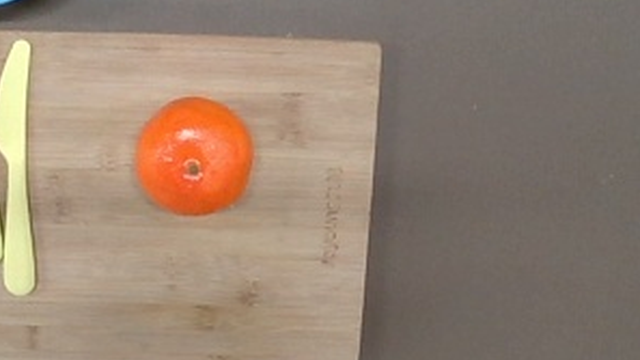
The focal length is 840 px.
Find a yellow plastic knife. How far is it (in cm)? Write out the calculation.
Pixel: (9, 117)
Edges: (10, 53), (17, 294)
Apparent size = √((17 - 10)² + (294 - 53)²) = 241 px
Physical size ≈ 16.5 cm
Depth = focal length · physical size / apparent size = 840 · 16.5 / 241 = 57.5 cm
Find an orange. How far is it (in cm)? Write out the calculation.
Pixel: (197, 154)
Edges: (136, 156), (253, 156)
Apparent size = 253 - 136 = 117 px
Physical size ≈ 7.2 cm
Depth = focal length · physical size / apparent size = 840 · 7.2 / 117 = 51.7 cm
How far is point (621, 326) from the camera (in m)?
0.599
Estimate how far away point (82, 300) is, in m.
0.585
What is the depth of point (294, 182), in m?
0.567
